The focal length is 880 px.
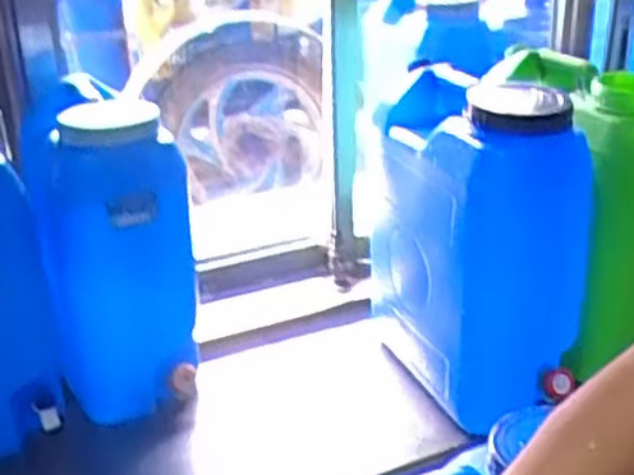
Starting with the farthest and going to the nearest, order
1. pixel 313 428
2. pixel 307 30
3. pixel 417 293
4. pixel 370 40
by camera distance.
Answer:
pixel 307 30 > pixel 370 40 > pixel 313 428 > pixel 417 293

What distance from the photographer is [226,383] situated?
145.4cm

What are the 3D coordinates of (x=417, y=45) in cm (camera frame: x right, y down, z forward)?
(19.8, -38.0, 173.7)

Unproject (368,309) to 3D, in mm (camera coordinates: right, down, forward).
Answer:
(83, 115, 1403)

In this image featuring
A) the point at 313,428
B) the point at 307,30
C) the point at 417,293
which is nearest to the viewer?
the point at 417,293

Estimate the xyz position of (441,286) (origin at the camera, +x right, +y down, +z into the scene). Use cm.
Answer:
(15.2, 6.0, 107.2)

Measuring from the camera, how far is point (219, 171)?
2604 millimetres

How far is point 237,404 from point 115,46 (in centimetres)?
127.2

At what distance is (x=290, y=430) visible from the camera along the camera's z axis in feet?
4.832

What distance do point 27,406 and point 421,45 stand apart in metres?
1.042

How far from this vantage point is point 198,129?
2540mm

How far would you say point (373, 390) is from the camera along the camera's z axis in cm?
130.0

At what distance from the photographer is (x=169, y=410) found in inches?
45.89

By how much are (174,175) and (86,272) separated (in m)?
0.169

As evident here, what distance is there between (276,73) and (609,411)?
1997mm

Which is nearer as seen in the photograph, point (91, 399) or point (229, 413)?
point (91, 399)

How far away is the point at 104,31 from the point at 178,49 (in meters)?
0.202

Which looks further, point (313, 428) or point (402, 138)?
point (313, 428)

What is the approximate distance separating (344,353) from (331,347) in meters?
0.024

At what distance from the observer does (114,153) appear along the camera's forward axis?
106.6cm

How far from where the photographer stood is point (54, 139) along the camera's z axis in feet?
3.456

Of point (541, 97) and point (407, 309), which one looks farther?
point (407, 309)

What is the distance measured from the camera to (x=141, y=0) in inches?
92.35
